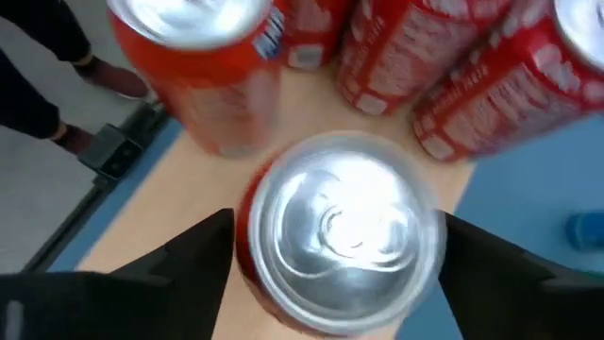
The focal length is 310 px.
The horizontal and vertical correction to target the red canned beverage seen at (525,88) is 0.084 metres right and 0.044 metres up.
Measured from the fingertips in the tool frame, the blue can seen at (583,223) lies 0.331 metres right, 0.133 metres down and 0.232 metres forward.
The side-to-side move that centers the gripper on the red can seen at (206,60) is 0.044 metres left.
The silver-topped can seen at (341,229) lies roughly 0.028 metres from the fingertips.
